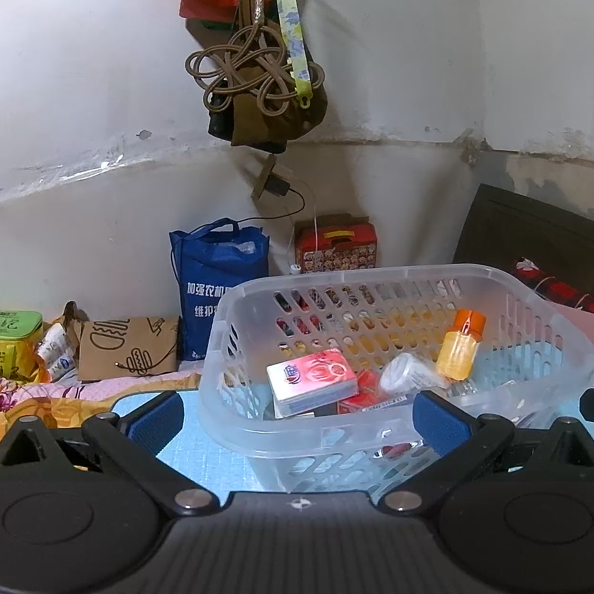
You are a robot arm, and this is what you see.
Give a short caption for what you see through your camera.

Plastic basket of small items in a cluttered room

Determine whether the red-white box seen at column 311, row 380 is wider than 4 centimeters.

yes

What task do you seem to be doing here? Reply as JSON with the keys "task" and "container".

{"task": "picking items from or placing items into a basket", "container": "clear plastic basket"}

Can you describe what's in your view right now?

Your gripper is in front of a clear plastic basket holding a pink and white box, an orange-capped bottle and other small items, with bags and a box along a worn wall behind it.

